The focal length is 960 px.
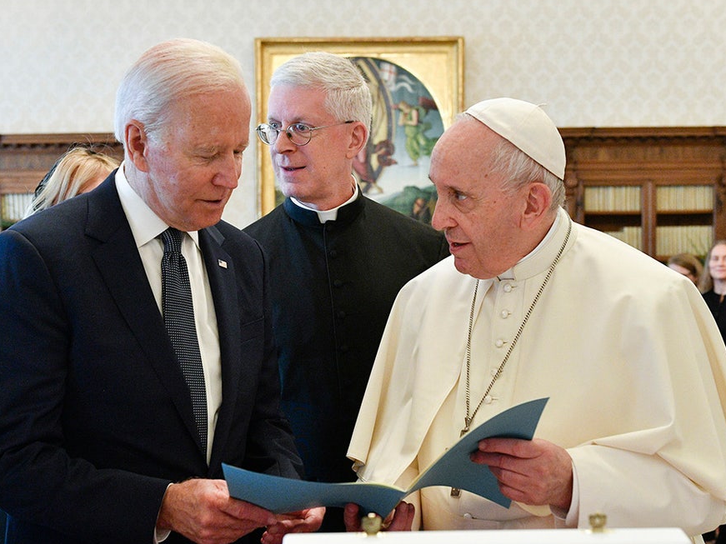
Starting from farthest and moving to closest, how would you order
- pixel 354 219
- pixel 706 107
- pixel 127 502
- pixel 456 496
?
pixel 706 107 > pixel 354 219 > pixel 456 496 > pixel 127 502

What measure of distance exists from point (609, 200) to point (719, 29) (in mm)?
2128

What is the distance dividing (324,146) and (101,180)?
682 millimetres

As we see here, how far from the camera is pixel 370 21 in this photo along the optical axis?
1018 cm

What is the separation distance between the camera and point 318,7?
1018 centimetres

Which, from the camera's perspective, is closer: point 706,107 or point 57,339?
point 57,339

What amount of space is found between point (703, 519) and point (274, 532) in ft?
2.98

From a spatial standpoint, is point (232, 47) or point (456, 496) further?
point (232, 47)

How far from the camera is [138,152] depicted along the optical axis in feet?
6.59

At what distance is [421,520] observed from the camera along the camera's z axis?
2261 mm

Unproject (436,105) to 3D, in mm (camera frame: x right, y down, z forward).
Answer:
(759, -1725, 9956)

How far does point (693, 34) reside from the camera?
10.1 meters

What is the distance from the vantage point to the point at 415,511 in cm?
217

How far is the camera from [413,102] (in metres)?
9.96

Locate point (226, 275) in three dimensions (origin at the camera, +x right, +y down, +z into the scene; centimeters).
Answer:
(-31, 1, 216)

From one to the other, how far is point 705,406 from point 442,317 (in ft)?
2.16

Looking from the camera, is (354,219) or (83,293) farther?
(354,219)

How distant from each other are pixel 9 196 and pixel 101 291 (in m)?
8.84

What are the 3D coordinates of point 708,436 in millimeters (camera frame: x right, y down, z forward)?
(736, 350, 2052)

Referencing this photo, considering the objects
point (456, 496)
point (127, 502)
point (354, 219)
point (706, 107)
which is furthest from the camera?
point (706, 107)

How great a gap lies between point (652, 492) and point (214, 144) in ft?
3.79

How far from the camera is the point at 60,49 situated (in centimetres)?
1019

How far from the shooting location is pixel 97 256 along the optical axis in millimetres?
1930
